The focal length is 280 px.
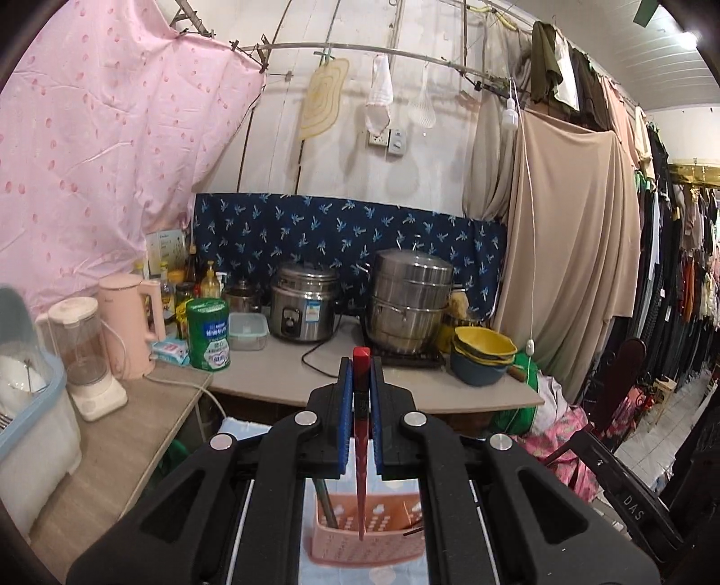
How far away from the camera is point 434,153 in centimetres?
119.7

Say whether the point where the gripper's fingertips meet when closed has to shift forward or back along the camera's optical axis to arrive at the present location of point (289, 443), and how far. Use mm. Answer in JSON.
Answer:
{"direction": "back", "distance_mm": 66}

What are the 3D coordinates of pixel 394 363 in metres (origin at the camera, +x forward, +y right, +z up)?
(0.898, 0.113, -0.238)

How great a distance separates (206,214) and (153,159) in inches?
16.24

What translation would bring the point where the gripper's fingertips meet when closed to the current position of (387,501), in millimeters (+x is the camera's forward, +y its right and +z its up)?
(170, 36, -253)

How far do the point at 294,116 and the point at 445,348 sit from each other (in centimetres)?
122.8

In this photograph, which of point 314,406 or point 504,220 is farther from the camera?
point 504,220

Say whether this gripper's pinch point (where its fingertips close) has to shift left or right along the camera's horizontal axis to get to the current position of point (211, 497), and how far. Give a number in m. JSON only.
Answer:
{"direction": "left", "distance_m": 0.033}

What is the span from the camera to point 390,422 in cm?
7.8

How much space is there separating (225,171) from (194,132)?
330 millimetres

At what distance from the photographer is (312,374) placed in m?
0.791

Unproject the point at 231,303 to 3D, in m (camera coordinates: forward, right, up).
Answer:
(1.024, -0.515, -0.044)

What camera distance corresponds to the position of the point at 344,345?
100.8 cm

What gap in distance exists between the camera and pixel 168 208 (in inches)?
34.39

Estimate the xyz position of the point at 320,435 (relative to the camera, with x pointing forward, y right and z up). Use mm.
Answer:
(74, -12, -43)

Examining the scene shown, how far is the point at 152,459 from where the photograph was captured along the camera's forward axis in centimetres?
32.3

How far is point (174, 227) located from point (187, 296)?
0.362 m

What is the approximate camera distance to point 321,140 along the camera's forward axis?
113.5 centimetres

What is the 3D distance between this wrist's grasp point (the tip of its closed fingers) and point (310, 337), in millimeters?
852

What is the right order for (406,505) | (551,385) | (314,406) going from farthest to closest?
(551,385)
(406,505)
(314,406)

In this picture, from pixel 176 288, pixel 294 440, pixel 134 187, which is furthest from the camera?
pixel 176 288

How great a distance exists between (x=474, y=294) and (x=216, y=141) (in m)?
1.329

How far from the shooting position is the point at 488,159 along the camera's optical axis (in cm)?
110.4

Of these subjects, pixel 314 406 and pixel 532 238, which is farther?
pixel 532 238

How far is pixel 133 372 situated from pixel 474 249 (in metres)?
1.328

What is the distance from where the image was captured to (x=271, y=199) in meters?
1.082

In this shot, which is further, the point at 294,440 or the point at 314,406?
the point at 314,406
